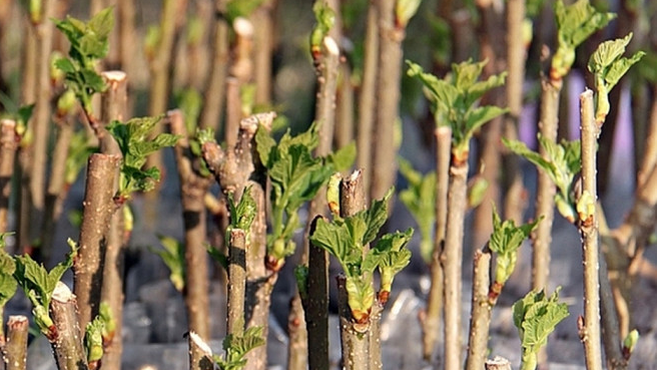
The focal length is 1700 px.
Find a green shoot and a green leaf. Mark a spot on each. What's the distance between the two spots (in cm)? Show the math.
Green shoot: pixel (290, 185), depth ≈ 73.9 cm
Green leaf: pixel (535, 328), depth ≈ 68.4 cm
Gap in the image plane ≈ 11.0 cm
Depth gap = 73.9 − 68.4 = 5.5 cm
Straight-line distance = √(gap in the image plane² + depth gap²) = √(11.0² + 5.5²) = 12.3 cm
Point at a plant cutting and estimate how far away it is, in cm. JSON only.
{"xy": [463, 130], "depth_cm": 77.2}
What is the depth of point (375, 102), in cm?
97.9
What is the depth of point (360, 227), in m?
0.654
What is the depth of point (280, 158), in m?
0.736
